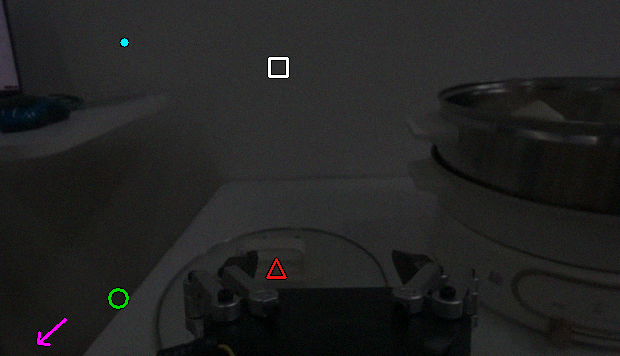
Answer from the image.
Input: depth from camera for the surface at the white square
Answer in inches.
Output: about 26.8 inches
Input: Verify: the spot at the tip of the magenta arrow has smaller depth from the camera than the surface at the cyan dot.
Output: no
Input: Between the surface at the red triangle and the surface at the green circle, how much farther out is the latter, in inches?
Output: about 20.3 inches
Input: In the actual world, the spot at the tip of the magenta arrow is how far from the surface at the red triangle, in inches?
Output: about 41.8 inches
